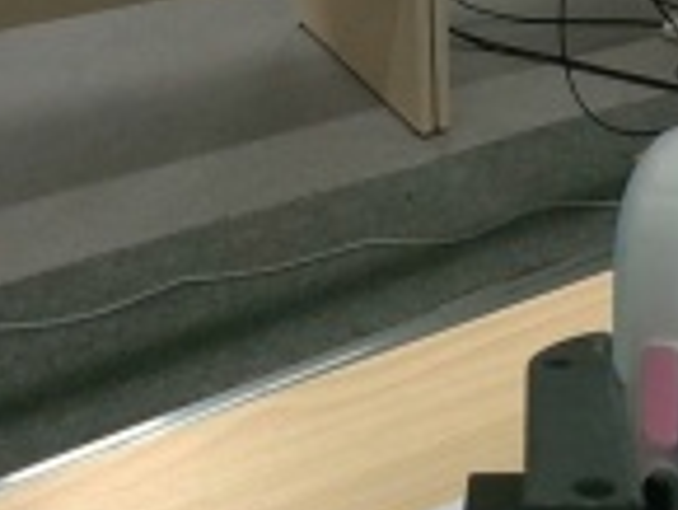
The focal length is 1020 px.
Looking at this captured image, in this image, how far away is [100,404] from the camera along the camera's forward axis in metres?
1.34

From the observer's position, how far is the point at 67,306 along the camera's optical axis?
4.896 feet

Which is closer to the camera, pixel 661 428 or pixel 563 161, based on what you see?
pixel 661 428

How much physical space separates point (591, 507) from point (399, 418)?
0.31 m

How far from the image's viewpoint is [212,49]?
2.09 m

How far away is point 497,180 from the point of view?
5.405ft

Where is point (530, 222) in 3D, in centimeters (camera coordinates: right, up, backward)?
(29.6, 5.2, -154.9)

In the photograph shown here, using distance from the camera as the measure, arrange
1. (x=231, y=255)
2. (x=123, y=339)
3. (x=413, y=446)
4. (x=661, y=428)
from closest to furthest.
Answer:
(x=661, y=428)
(x=413, y=446)
(x=123, y=339)
(x=231, y=255)

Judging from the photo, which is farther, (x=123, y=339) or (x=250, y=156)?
(x=250, y=156)

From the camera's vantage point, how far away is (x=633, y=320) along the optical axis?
0.10m

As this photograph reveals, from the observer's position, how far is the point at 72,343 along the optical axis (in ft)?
4.70

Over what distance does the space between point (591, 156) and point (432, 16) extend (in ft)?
1.12

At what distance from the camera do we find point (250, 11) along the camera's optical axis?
2208 mm

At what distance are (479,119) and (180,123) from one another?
51.4 centimetres

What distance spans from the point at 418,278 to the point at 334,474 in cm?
111.3

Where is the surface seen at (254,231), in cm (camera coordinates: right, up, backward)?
(-11.6, 3.2, -159.1)

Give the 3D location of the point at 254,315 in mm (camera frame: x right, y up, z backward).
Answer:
(-107, -85, -1441)

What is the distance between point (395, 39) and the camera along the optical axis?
172.0 centimetres

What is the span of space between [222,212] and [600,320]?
49.78 inches

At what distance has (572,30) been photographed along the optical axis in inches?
79.86

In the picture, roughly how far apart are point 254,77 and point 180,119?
0.18m

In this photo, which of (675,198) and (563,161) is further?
(563,161)

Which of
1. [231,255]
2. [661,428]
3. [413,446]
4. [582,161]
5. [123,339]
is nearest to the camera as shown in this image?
[661,428]
